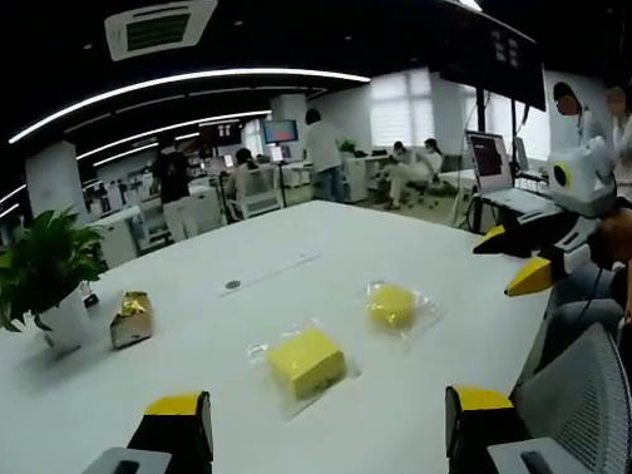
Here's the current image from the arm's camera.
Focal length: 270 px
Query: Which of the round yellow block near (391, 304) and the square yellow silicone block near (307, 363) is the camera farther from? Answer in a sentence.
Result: I'd go with the round yellow block.
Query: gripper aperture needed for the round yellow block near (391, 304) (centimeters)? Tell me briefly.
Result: Around 7.7cm across.
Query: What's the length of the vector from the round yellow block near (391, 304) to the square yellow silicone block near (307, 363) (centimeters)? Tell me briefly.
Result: 18.1cm
